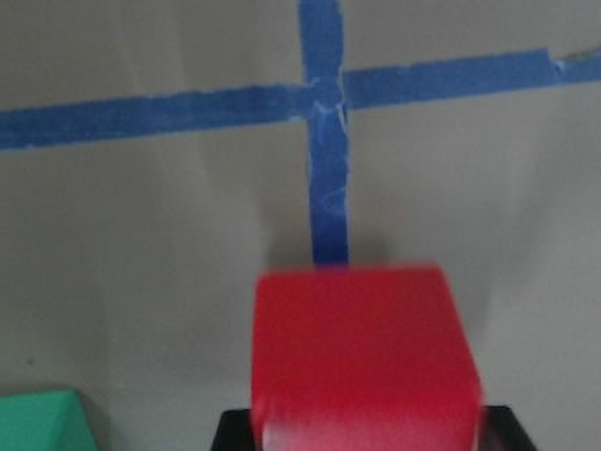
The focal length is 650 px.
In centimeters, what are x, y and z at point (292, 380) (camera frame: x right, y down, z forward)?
(-0.2, 3.3, 13.8)

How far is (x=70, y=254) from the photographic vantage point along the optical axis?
0.17 metres

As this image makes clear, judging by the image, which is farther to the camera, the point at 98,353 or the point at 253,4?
the point at 98,353

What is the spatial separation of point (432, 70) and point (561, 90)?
34 mm

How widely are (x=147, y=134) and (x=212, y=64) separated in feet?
0.08

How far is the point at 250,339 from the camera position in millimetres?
192

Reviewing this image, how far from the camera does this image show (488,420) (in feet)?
0.48

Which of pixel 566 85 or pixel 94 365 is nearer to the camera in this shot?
pixel 566 85

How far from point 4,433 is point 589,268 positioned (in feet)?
0.56

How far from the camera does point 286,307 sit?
15.5 cm

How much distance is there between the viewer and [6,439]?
0.18 metres

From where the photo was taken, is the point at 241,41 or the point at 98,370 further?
the point at 98,370

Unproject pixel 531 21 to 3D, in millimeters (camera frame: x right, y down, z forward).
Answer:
(54, -48, 149)

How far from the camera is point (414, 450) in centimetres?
14.3

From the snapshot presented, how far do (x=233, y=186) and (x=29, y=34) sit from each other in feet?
0.19

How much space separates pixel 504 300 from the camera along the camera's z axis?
0.19 meters

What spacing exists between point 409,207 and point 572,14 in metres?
0.06

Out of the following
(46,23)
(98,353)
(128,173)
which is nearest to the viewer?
(46,23)

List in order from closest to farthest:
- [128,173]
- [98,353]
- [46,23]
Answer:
1. [46,23]
2. [128,173]
3. [98,353]

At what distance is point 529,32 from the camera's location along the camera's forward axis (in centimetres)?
15.0

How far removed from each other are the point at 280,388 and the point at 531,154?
8.9 cm

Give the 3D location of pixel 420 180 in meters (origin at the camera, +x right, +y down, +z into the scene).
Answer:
(0.031, -0.012, 0.168)

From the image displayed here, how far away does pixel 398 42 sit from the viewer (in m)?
0.15
